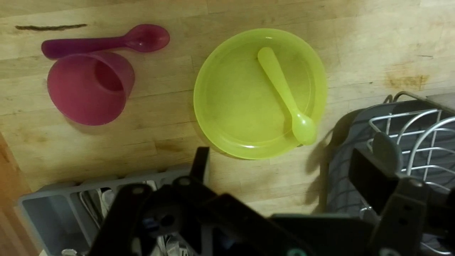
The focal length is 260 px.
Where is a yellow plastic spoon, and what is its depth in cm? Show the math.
Location: (304, 126)
Opposite edges: (263, 47), (311, 143)
Apparent span = sqrt((311 - 263)^2 + (143 - 47)^2) = 107 px
True span: about 15.5 cm
Depth = focal length * true span / apparent span = 260 * 15.5 / 107 = 37.7 cm
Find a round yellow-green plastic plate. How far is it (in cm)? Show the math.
Location: (242, 112)
Opposite edges: (193, 93), (326, 93)
Apparent span = 326 - 193 = 133 px
True span: about 18.3 cm
Depth = focal length * true span / apparent span = 260 * 18.3 / 133 = 35.8 cm
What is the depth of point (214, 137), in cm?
37.8
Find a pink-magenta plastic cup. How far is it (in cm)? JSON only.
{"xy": [90, 77], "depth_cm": 33.6}
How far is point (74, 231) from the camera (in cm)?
42.7
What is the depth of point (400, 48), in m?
0.365
